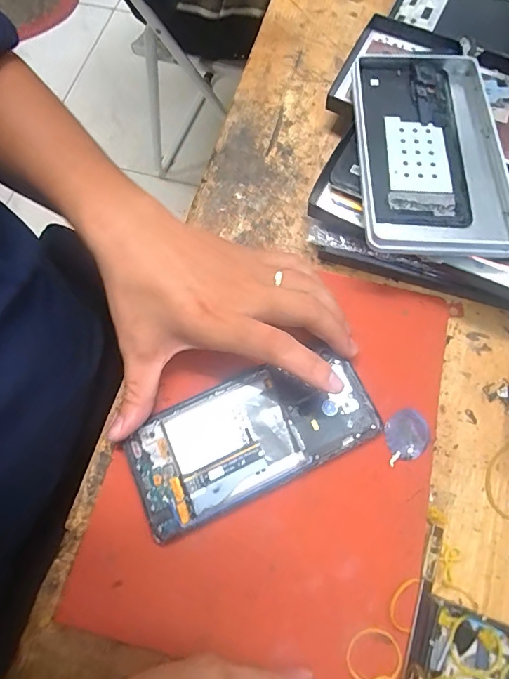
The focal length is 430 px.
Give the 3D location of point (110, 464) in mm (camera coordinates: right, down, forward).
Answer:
(-94, 81, 297)

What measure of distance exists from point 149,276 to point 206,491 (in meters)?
0.138

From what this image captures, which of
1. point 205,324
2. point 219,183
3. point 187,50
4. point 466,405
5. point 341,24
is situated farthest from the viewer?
point 187,50

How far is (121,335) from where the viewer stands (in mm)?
282

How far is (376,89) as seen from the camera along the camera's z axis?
325 millimetres

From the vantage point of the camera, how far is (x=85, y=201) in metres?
0.285

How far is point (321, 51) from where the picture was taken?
1.252ft

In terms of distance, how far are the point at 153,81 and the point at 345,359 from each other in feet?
2.683

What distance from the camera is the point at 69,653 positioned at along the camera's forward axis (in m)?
0.274

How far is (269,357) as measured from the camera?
0.252 meters

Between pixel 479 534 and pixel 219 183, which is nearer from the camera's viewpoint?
pixel 479 534

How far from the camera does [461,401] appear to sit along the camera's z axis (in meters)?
0.296

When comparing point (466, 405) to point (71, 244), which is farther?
point (71, 244)

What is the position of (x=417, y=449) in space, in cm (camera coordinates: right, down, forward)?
(10.7, 7.1, 28.4)

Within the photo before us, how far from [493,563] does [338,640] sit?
10.5 centimetres

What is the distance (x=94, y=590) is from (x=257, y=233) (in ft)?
0.856

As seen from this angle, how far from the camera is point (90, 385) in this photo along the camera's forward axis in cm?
37.6

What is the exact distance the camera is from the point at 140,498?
287 millimetres

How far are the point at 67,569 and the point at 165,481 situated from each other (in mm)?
78

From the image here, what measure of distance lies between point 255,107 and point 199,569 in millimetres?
358

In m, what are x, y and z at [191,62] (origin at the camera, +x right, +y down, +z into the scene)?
(-0.112, -0.494, 0.730)

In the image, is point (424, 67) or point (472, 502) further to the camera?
point (424, 67)

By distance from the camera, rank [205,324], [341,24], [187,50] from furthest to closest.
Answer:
1. [187,50]
2. [341,24]
3. [205,324]
